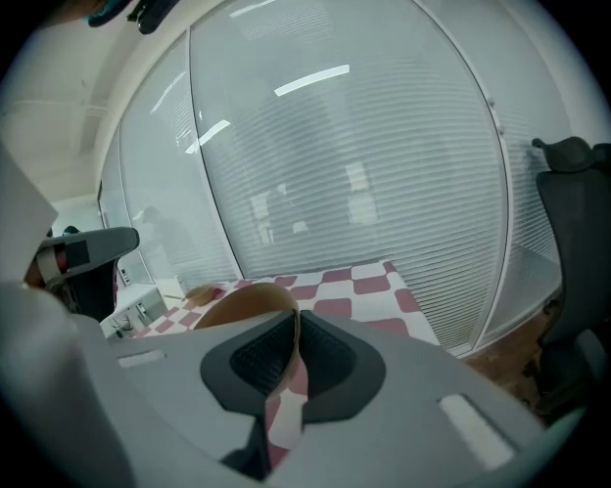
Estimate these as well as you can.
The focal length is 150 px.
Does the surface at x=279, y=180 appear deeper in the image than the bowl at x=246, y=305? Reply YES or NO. YES
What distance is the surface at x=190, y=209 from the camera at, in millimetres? 544 mm
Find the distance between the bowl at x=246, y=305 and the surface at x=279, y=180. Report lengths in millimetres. 381 mm
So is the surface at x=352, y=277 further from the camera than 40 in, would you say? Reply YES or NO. NO
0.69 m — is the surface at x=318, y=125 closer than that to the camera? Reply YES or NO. YES
